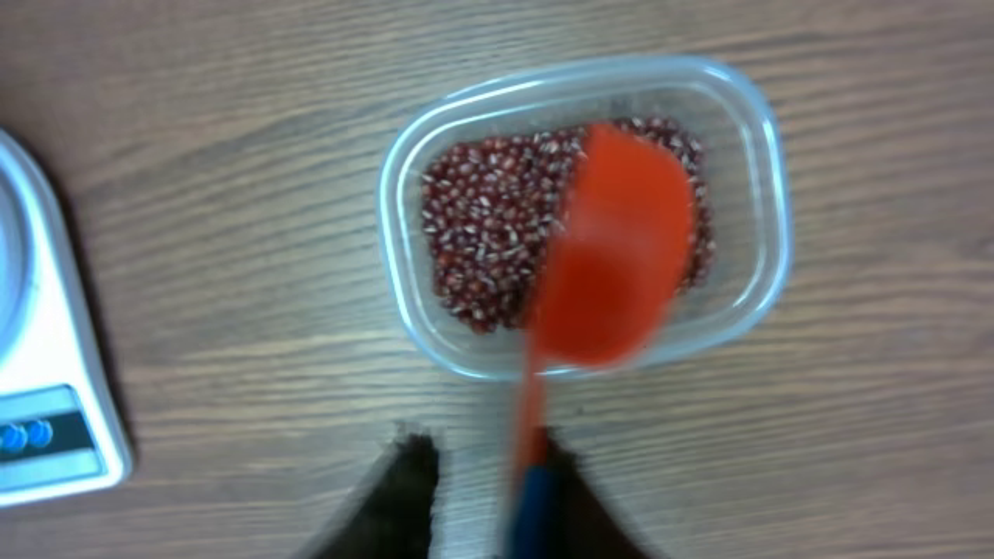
Question: left/right distance from the fingertips to the scale located at [64, 443]
Give it in centimetres.
Answer: left: 23.0 cm

Question: Tell me the horizontal and vertical moves to align the end effector with the bowl located at [688, 87]. Give it in centimetres.
Answer: right: 7.6 cm, up: 5.7 cm

Question: How far ahead along the tool axis is the bowl located at [688, 87] from the TCP? Give it in centimetres.
Answer: 13.8 cm

Question: After going 31 cm forward, am I still short of the scale located at [64, 443]? Write 1 for yes and 0 for no.
Answer: 0

